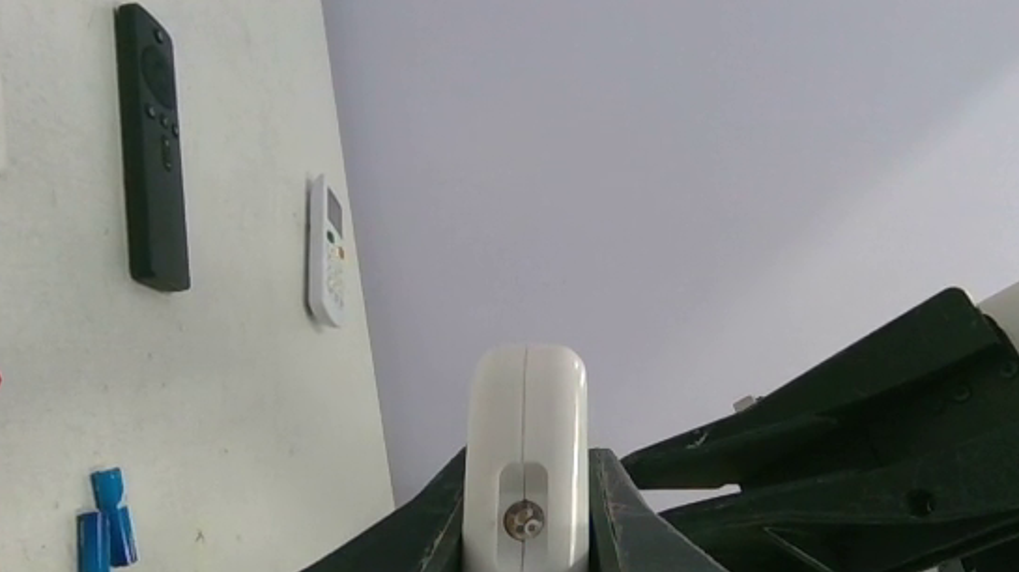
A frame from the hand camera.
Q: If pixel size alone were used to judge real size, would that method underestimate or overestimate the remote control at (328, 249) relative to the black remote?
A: Underestimate
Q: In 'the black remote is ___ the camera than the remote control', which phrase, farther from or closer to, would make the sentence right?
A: Closer to
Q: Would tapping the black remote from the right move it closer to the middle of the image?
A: No
